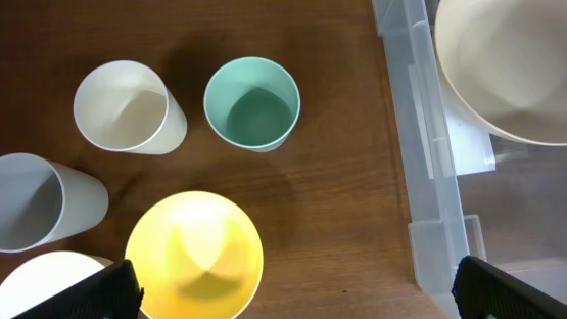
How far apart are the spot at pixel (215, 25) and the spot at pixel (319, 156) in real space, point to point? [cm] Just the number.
18.8
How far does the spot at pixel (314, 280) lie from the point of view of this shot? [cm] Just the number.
32.9
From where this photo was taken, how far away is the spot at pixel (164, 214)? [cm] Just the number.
31.4
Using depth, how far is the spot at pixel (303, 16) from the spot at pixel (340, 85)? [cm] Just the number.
9.0
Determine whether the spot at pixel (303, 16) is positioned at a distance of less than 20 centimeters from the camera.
no
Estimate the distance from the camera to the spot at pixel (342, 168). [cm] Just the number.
34.3
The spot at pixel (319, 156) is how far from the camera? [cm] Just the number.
34.6
